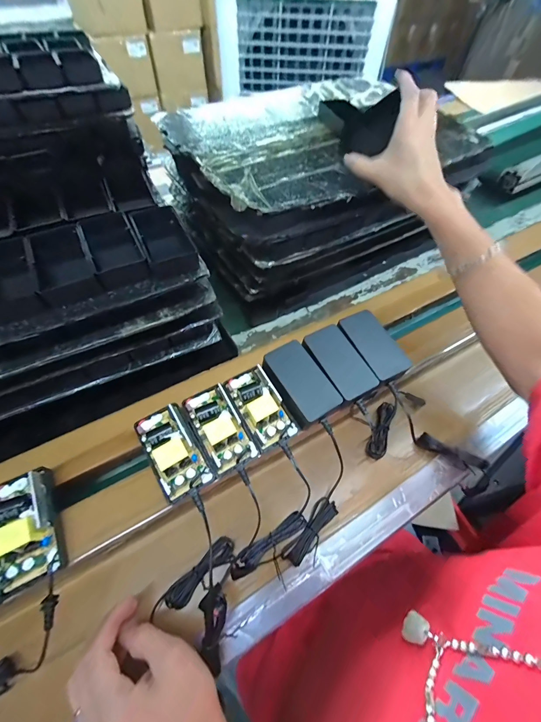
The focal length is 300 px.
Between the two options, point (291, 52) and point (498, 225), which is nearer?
point (498, 225)

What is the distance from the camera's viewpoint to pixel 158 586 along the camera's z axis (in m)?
0.30

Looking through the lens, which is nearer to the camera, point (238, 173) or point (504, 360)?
point (504, 360)

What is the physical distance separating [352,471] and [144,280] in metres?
0.33

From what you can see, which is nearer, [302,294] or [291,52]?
[302,294]

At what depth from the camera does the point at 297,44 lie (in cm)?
96.6

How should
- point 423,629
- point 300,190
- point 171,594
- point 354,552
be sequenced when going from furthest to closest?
point 300,190, point 354,552, point 171,594, point 423,629

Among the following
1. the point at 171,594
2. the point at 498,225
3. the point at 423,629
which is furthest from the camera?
the point at 498,225

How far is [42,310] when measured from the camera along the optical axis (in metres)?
0.28

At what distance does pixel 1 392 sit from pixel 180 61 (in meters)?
2.15

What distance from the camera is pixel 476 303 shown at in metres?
0.34

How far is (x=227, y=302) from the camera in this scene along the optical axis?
52.1 cm

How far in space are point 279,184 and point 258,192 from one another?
35 mm

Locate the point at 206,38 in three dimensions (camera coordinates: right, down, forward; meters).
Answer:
(-0.342, -1.729, 1.588)

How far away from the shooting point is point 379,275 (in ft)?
1.85

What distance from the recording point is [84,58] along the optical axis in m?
0.40

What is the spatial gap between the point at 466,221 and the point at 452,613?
375mm

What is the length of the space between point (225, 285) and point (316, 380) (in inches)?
11.00

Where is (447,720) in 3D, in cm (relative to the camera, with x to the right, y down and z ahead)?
(10.2, 20.7, 17.0)

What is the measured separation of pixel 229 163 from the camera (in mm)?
402

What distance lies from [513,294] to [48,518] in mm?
503

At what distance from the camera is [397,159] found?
34.0cm

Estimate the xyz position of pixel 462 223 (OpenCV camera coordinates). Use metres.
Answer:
(0.215, -0.154, 0.331)
